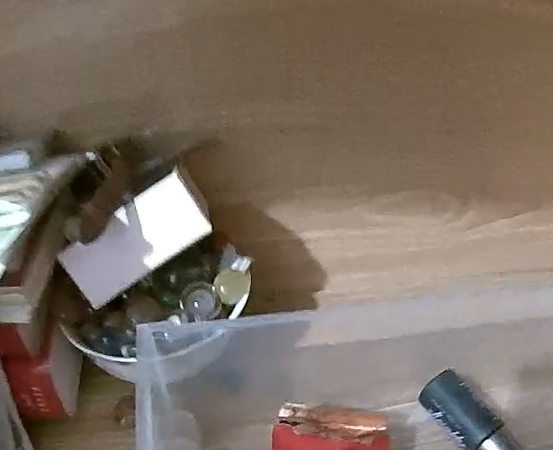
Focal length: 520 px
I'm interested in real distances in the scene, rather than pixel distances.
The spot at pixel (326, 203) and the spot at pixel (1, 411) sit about 22.8 cm from each other.
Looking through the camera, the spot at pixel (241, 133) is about 30.2 cm away.
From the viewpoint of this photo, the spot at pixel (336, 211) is 33.9 cm away.
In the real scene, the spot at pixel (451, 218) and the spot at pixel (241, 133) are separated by 15.9 cm, point to point.
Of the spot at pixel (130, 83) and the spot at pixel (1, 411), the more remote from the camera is the spot at pixel (130, 83).
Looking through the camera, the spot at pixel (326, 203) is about 33.4 cm away.
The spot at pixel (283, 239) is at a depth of 34.3 cm.
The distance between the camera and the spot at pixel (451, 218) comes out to 35.2 cm.
